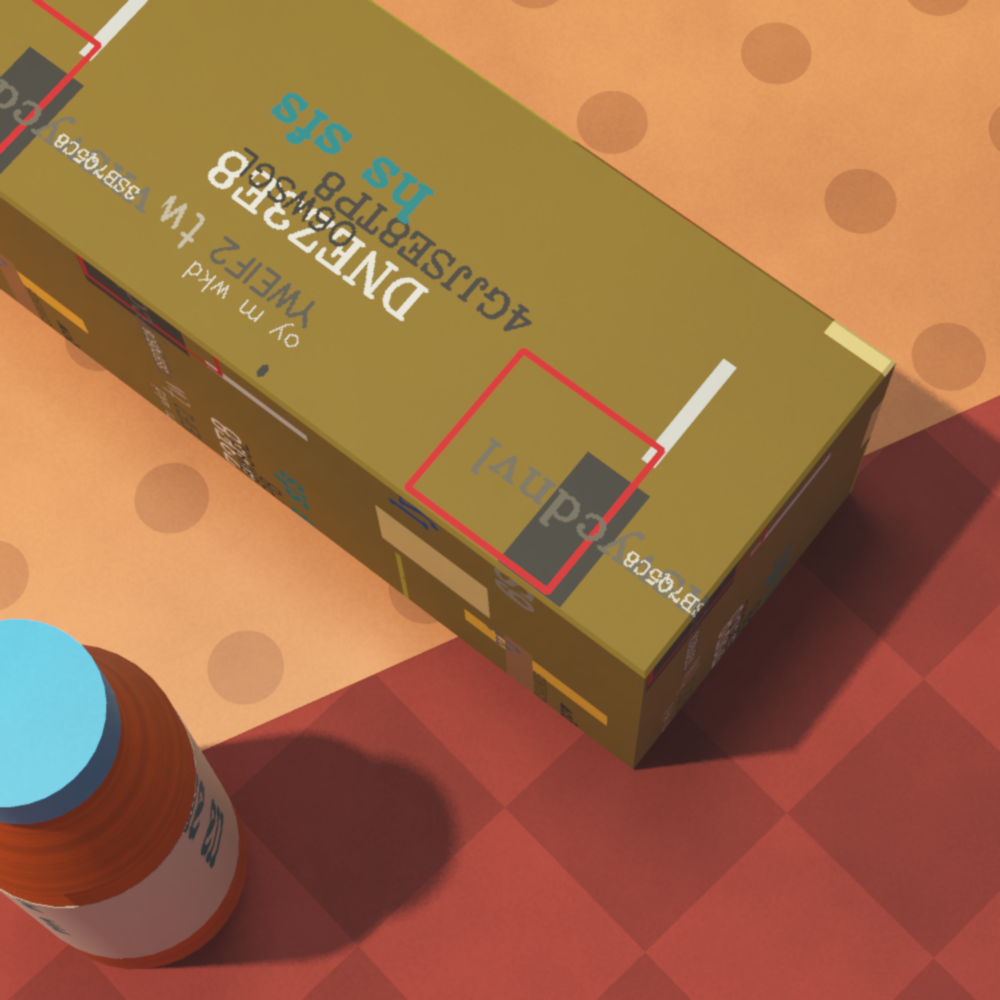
Question: How far back from the lens is pixel [566, 618]? Round it. Tell me briefly.
Answer: The depth is 42 centimetres.

Question: Quick sanity check: pixel [639, 312] more than 60 centimetres out from the camera? Yes or no?
Answer: no

Question: In this photo, does pixel [56, 503] lie less than 100 centimetres from the point the shot was taken from? Yes or no?
Answer: yes

